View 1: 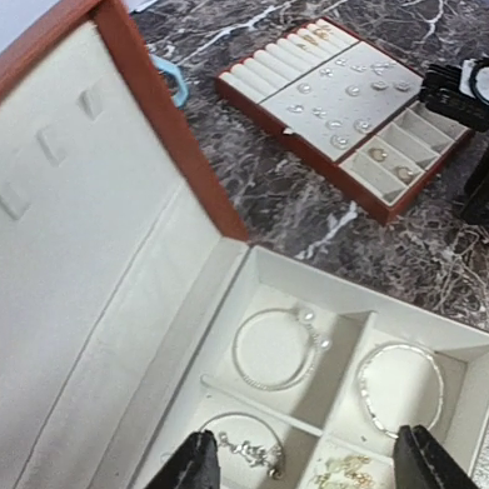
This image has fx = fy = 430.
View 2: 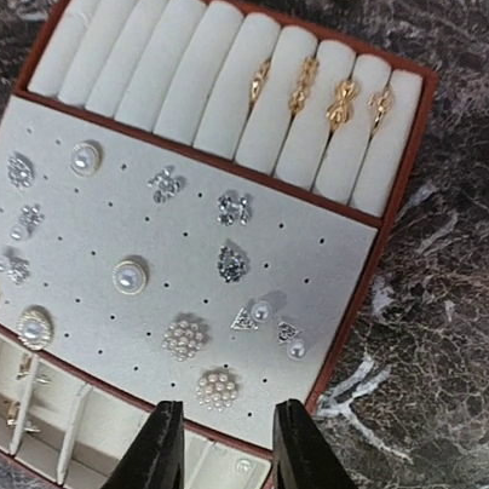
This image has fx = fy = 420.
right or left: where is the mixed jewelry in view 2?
Left.
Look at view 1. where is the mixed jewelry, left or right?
Right.
